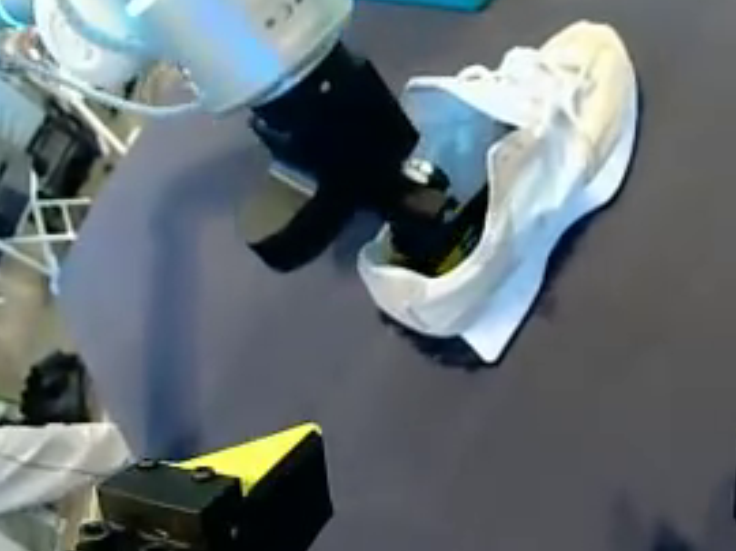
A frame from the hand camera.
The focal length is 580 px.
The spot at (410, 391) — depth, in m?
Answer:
0.448 m.
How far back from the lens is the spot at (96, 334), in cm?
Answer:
79.6 cm.
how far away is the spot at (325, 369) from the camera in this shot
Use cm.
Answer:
50.7 cm.
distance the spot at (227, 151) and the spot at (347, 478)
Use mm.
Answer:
467 mm.
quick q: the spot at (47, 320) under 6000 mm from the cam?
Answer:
Yes.
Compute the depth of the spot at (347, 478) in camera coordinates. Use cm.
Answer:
45.4 cm.
